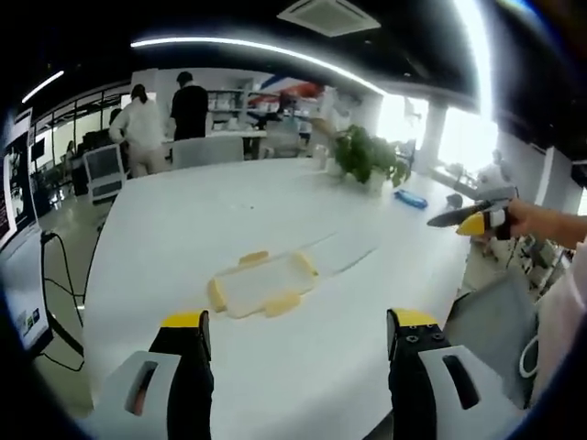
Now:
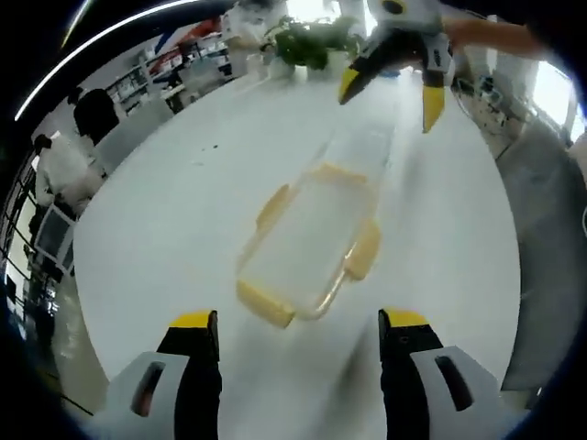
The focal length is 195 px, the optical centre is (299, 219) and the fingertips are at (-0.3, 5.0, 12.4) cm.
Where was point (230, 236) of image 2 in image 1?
[223, 259]
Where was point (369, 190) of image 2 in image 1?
[313, 280]
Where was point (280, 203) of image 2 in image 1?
[257, 260]
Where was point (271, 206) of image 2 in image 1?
[250, 257]
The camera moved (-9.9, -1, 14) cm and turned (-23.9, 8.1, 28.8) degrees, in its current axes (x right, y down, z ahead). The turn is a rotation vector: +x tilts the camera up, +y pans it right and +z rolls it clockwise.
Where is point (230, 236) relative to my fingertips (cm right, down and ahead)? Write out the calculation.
Match in image 1: (223, 259)
Lens distortion: small
Corrected for the turn = (223, 259) rotated by (23.9, -8.1, -28.8) degrees = (203, 220)
Disparity in x = 203 - 230 = -27 px
Pixels from centre = 203 - 299 = -96 px
Depth = (focal length × move right - pixels from centre × move ahead) / disparity = (195 × (-9.9) - (-96) × 14) / (-27) = (-1930.5 - (-1344)) / (-27) = -586.5 / (-27) = 21.7 cm
Right of the camera ≈ -8.0 cm
Down from the camera ≈ 1.9 cm
From the fingertips = (right, down, depth) - fingertips = (-8.0, 1.9, 21.7) - (-0.3, 5.0, 12.4) = (-7.7, -3.1, 9.3) cm
Between the fingers? no
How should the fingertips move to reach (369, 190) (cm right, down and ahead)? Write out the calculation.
Match in image 1: (313, 280)
Lens distortion: small
Corrected for the turn = (313, 280) rotated by (23.9, -8.1, -28.8) degrees = (293, 193)
Disparity in x = 293 - 369 = -76 px
Pixels from centre = 293 - 299 = -6 px
Depth = (focal length × move right - pixels from centre × move ahead) / disparity = (195 × (-9.9) - (-6) × 14) / (-76) = (-1930.5 - (-84)) / (-76) = -1846.5 / (-76) = 24.3 cm
Right of the camera ≈ 9.2 cm
Down from the camera ≈ -3.9 cm
From the fingertips = (right, down, depth) - fingertips = (9.2, -3.9, 24.3) - (-0.3, 5.0, 12.4) = (9.5, -8.9, 11.9) cm
Between the fingers? no
